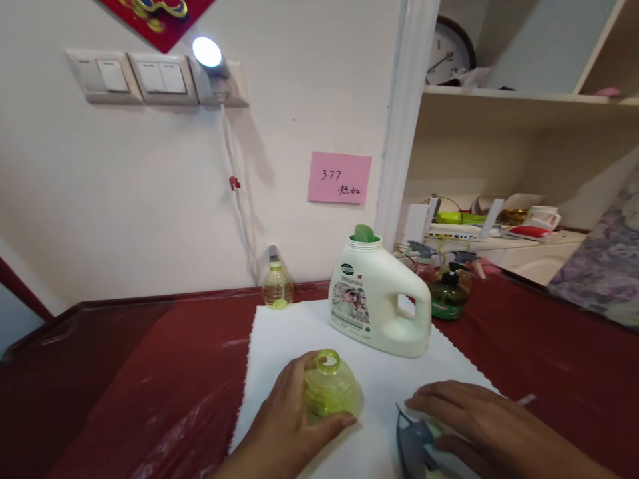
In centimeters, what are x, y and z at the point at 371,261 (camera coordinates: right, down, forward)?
(8.0, 4.5, 33.0)

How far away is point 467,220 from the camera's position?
868mm

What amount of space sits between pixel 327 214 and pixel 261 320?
1.172 feet

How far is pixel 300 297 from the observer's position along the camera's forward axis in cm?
54.2

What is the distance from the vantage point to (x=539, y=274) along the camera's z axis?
88.9 cm

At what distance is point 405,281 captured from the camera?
0.323m

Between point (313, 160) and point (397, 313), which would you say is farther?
point (313, 160)

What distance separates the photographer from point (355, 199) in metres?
0.512

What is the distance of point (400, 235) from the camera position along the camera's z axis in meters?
0.664

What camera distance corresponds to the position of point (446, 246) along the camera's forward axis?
27.88 inches

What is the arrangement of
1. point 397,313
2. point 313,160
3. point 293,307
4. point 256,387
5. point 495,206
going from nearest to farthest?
point 256,387, point 397,313, point 313,160, point 293,307, point 495,206

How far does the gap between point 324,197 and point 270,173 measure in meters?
0.137

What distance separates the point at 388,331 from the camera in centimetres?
36.1

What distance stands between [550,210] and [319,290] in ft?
3.160

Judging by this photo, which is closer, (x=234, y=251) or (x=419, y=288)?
(x=419, y=288)

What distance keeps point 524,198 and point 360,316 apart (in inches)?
42.83

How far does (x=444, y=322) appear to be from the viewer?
1.508ft

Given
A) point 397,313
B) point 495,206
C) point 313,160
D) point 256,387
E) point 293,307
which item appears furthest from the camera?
point 495,206

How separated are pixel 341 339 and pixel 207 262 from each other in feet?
1.272

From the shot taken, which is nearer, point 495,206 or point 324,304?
point 324,304

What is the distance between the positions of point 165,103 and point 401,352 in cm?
70.7

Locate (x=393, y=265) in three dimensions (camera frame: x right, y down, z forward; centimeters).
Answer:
(11.5, 5.4, 32.8)

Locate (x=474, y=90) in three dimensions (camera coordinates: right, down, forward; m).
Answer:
(0.330, -0.420, 0.458)
